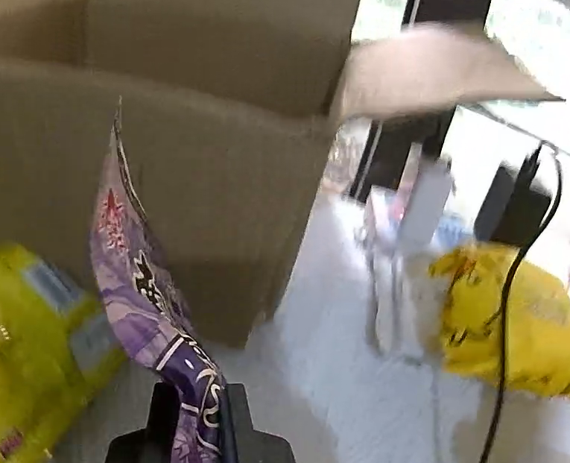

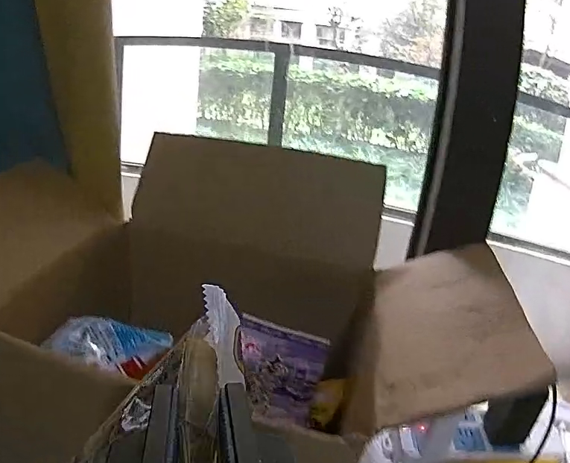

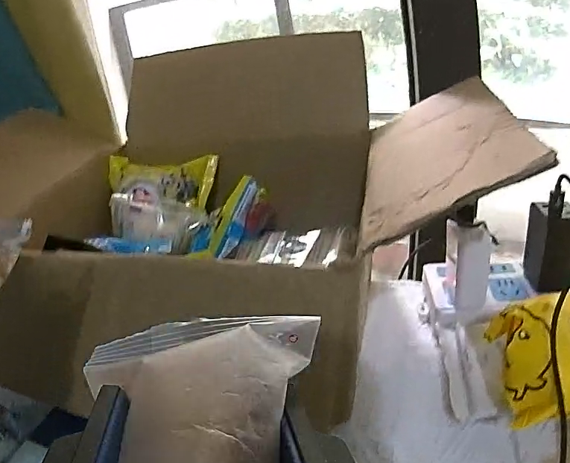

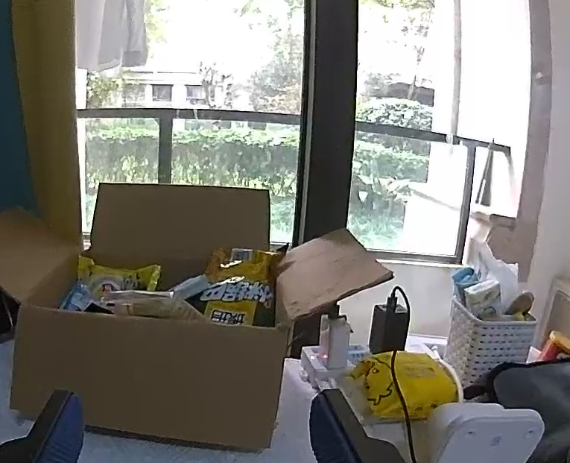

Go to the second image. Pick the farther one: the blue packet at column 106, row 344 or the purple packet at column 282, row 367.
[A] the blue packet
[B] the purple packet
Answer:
[B] the purple packet
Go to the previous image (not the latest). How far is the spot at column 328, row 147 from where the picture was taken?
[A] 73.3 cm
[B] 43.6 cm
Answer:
[B] 43.6 cm
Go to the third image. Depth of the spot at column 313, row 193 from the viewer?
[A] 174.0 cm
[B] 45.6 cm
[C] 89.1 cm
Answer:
[B] 45.6 cm
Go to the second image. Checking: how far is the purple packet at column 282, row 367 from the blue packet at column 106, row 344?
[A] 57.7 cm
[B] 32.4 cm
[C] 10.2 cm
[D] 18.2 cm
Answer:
[D] 18.2 cm
